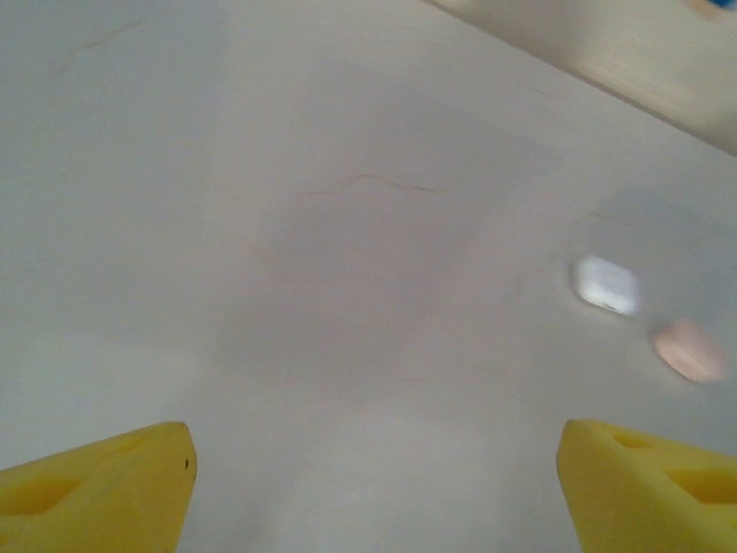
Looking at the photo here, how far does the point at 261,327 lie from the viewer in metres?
0.278

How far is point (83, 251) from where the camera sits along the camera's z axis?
258mm

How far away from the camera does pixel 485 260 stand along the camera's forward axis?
1.225 ft

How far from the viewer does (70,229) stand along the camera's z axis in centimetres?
26.1

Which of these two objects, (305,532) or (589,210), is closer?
(305,532)

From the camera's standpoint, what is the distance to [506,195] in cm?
42.1

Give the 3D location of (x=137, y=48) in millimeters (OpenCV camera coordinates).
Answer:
(-175, -171, 338)

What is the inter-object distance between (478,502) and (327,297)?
0.160 meters

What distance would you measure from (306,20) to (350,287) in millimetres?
280

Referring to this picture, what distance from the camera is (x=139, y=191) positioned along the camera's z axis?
0.287 m

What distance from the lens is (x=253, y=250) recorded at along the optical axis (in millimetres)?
299

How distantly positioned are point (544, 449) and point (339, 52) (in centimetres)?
38.0

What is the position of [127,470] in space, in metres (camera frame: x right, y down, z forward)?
(-0.037, 0.030, 0.069)

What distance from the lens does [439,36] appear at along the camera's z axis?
50.3 cm

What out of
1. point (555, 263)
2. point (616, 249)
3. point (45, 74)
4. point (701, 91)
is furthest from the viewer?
point (701, 91)

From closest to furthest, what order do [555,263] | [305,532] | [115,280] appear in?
[305,532]
[115,280]
[555,263]

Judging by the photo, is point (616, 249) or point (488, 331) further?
point (616, 249)

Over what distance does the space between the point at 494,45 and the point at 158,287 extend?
479 mm

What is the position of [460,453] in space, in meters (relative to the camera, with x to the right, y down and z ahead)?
(0.058, 0.114, 0.289)

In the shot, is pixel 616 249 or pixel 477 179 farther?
pixel 616 249

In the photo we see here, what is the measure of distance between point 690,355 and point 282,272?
34.8 centimetres

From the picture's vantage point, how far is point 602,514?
7.6cm

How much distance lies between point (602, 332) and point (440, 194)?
7.22 inches
